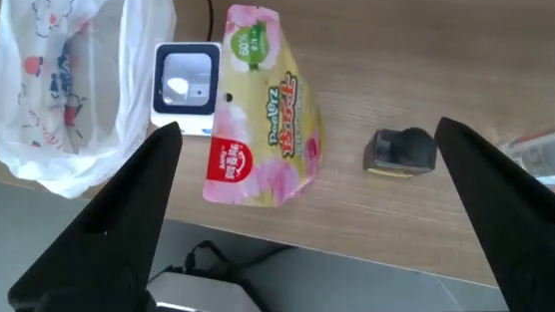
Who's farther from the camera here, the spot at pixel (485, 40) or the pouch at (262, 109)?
The spot at pixel (485, 40)
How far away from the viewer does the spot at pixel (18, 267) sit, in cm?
119.7 cm
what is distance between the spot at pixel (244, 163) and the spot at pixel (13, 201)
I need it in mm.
1349 mm
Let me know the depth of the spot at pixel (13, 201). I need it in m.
1.221 m
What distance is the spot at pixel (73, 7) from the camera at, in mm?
478 mm
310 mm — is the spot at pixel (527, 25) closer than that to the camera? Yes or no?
No
